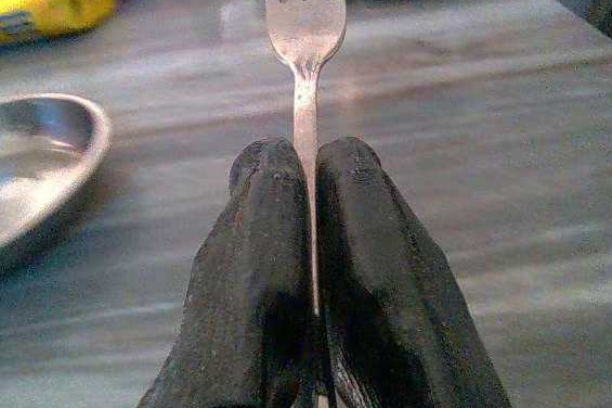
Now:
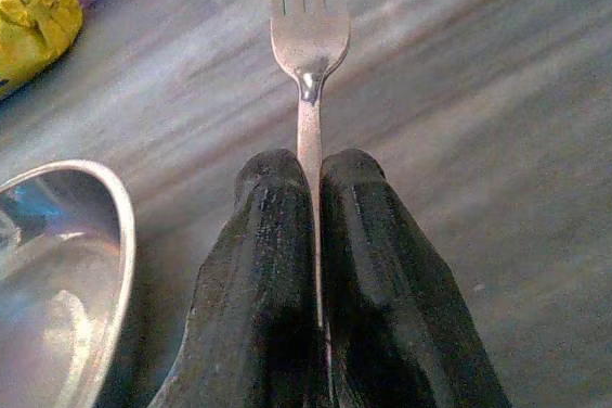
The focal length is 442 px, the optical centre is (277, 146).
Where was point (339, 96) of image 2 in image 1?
[260, 121]
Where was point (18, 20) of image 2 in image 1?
out of view
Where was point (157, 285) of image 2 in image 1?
[106, 186]
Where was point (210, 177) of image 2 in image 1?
[164, 140]
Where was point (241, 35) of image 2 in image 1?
[222, 66]
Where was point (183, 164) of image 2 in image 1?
[149, 128]
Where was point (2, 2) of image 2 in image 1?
out of view
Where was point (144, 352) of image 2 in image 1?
[85, 215]
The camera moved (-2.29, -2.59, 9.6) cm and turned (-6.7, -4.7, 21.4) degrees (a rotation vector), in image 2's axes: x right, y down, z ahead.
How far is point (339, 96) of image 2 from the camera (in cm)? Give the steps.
Same point in image 1: (260, 121)
Lens distortion: small
Corrected for the turn = (260, 121) rotated by (6.7, 4.7, -21.4) degrees = (278, 71)
Shift in x = 278 - 339 = -61 px
Pixels from centre = 278 - 277 = 1 px
Depth = (focal length * move right - pixels from centre * move ahead) / shift = (442 * (-2.29) - 1 * 9.6) / (-61) = (-1012.18 - 9.6) / (-61) = -1021.78 / (-61) = 16.8 cm
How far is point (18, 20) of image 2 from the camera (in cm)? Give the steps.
Same point in image 1: out of view, so can't triangulate
Depth: about 32.4 cm
